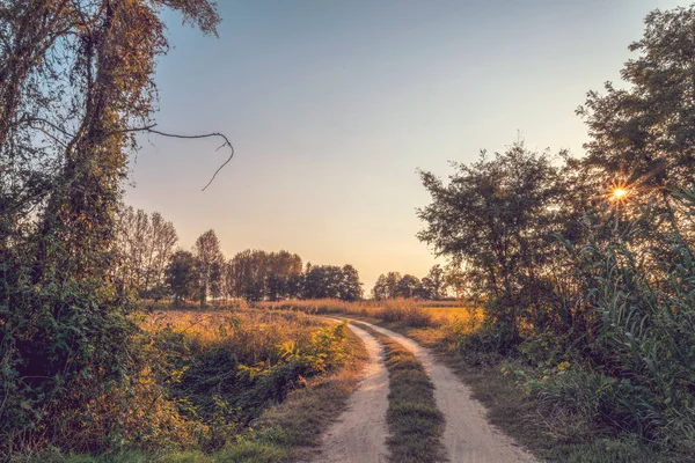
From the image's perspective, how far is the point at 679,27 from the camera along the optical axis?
44.3 feet

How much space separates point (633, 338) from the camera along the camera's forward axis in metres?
5.05

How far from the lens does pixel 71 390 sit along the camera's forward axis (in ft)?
15.6

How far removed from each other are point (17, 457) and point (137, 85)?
18.4 ft

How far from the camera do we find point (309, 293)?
3088 inches

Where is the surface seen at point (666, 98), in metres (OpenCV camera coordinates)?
(11.57, -4.81, 13.09)

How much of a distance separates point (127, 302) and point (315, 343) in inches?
266

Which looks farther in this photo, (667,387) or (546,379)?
(546,379)

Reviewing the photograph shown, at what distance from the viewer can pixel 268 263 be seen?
76250 millimetres

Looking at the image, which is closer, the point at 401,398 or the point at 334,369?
the point at 401,398

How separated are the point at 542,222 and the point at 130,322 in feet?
37.0

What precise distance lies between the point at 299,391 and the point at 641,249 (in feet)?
24.6

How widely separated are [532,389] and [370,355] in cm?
710

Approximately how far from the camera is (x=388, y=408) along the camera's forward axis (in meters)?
7.34

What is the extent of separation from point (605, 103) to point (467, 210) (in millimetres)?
8762

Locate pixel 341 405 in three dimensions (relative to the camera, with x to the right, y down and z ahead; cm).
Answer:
(-14, 379, 784)

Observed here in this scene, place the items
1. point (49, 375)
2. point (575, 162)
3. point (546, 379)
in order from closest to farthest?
1. point (49, 375)
2. point (546, 379)
3. point (575, 162)

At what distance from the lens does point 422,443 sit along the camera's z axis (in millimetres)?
5508

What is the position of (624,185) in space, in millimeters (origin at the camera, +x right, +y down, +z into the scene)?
(10754, -1774, 13992)

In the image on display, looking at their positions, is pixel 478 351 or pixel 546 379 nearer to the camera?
pixel 546 379

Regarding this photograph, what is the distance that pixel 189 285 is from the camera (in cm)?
757

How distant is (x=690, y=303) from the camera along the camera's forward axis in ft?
16.5

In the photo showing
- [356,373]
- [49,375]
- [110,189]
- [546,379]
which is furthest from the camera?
[356,373]
